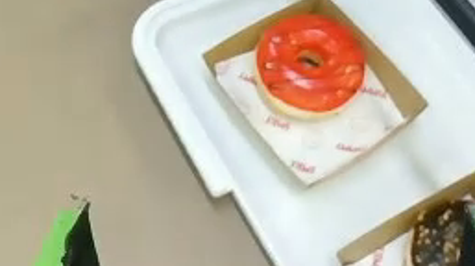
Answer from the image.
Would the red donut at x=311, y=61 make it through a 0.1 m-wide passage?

yes

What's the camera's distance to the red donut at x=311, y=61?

Roughly 55.7 cm.

